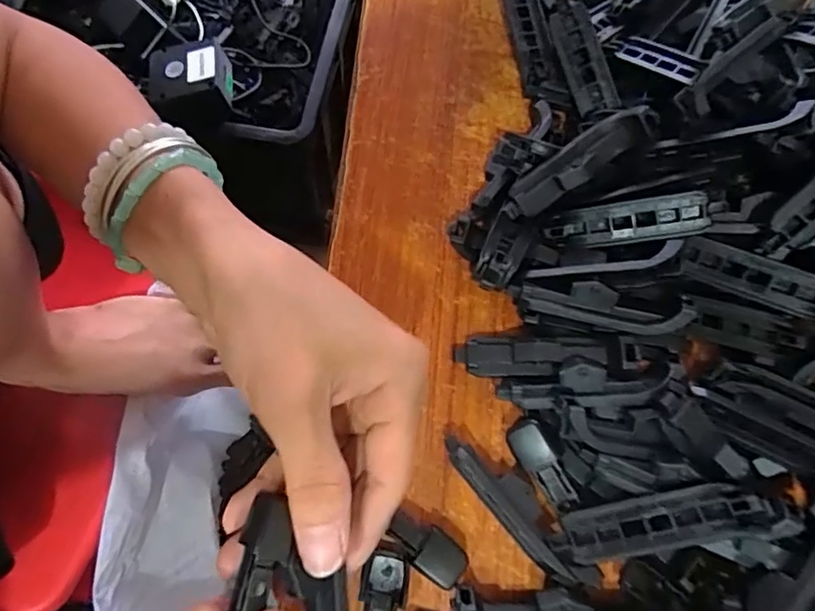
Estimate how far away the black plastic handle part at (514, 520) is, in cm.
23.8
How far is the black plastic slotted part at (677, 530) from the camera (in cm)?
21.7
